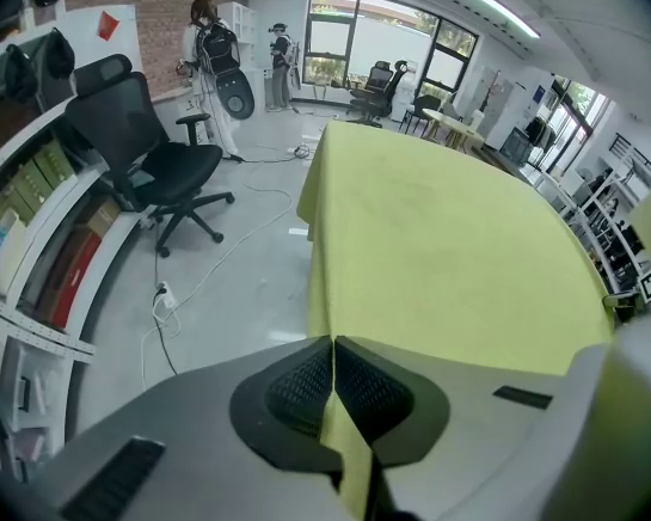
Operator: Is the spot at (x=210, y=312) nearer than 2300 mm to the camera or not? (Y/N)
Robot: Y.
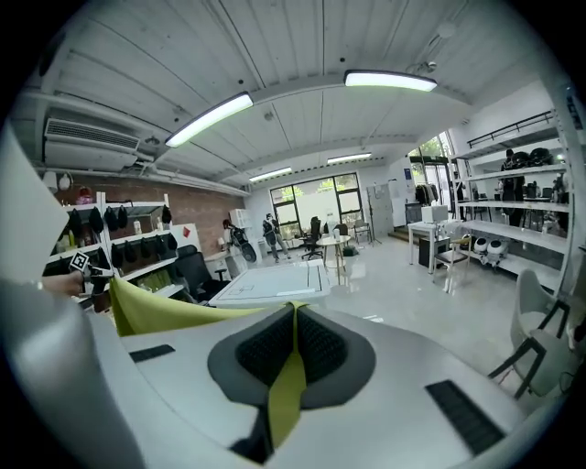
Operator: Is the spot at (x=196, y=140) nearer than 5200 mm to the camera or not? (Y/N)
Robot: Y.
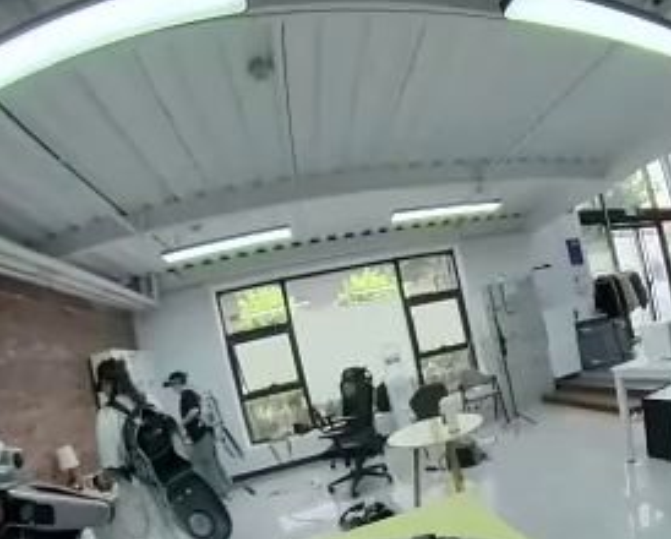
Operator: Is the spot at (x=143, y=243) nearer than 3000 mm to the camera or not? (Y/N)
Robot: N.
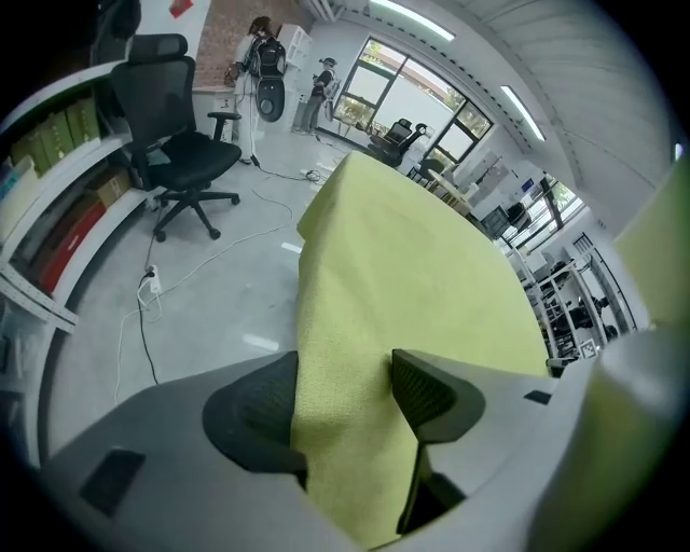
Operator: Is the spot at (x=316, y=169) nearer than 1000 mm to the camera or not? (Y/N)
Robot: N.
